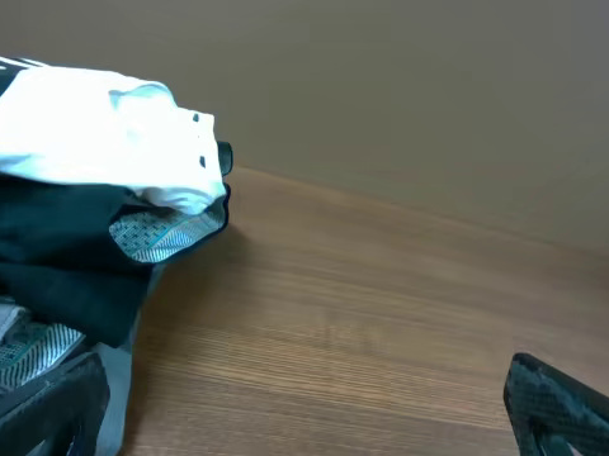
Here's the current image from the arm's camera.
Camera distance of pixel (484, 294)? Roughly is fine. 48cm
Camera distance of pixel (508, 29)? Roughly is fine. 52cm
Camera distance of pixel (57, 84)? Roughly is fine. 27cm
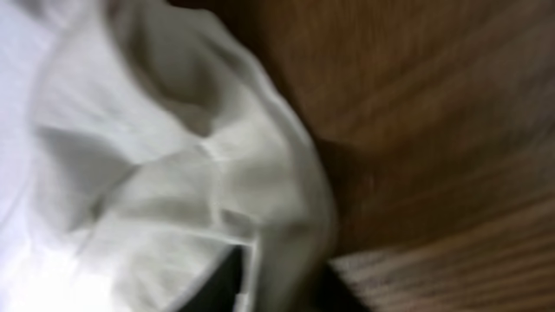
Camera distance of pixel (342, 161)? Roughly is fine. 9cm
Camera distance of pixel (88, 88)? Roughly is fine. 10cm
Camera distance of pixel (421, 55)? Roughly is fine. 7cm
